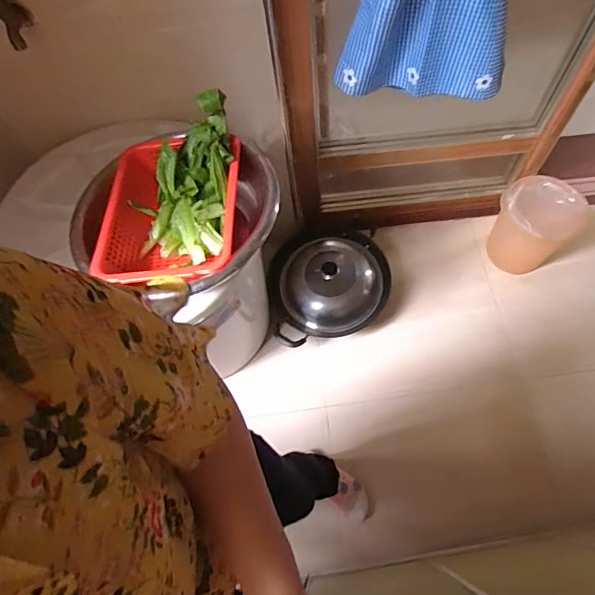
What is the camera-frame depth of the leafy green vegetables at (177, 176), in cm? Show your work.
Edge pixels: (210, 89), (189, 264)
True span parallel to the image plane ≈ 30.4 cm
Apparent span = √((210 − 189)² + (264 − 89)²) = 176 px
Focal length ≈ 440 px
Distance = focal length × true span / apparent span = 440 × 30.4 / 176 = 76.0 cm
